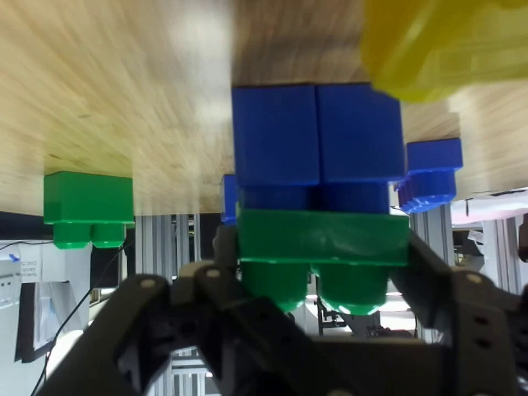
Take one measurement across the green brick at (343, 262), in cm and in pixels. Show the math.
Real size ≈ 5.7 cm
Edge pixels: (240, 258), (402, 265)
Size in pixels = sqrt((402 - 240)^2 + (265 - 258)^2) = 162 px
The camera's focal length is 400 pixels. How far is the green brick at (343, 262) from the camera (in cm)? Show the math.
Depth = focal length * real size / size in pixels = 400 * 5.7 / 162 = 14.1 cm
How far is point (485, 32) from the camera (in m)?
0.08
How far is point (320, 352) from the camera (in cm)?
8.0
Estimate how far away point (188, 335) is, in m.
0.12
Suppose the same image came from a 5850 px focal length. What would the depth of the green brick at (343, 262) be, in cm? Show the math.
Depth = focal length * real size / size in pixels = 5850 * 5.7 / 162 = 205.8 cm
